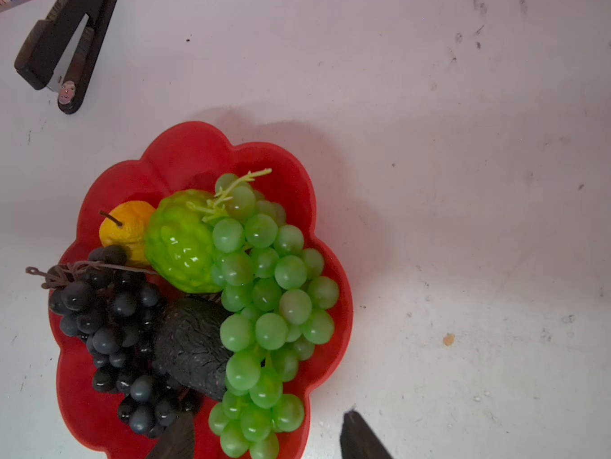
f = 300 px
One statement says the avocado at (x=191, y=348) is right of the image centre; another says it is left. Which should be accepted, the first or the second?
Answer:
the second
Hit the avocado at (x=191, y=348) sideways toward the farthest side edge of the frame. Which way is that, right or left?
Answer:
right
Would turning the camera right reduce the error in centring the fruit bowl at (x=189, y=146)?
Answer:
no
